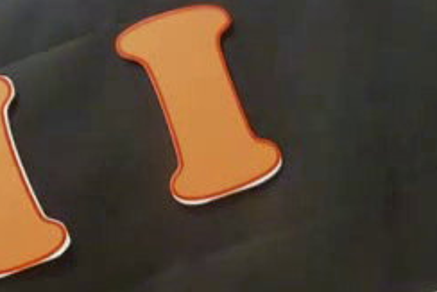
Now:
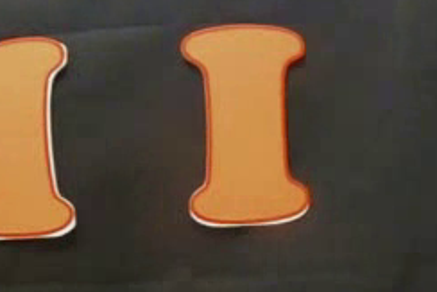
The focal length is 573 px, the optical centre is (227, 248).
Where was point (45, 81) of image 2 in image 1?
[0, 116]
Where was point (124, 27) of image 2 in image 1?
[56, 46]
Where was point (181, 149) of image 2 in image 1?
[147, 142]
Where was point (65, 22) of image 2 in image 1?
[0, 57]
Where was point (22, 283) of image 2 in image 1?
out of view
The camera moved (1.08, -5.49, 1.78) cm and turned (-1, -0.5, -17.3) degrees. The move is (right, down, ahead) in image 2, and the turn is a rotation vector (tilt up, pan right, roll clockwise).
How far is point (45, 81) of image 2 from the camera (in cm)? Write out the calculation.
In image 1: (0, 116)
Lens distortion: too large to triangulate
Depth ~ 73.5 cm
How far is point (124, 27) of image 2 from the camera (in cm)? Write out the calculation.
In image 1: (56, 46)
Lens distortion: too large to triangulate
Depth ~ 73.2 cm
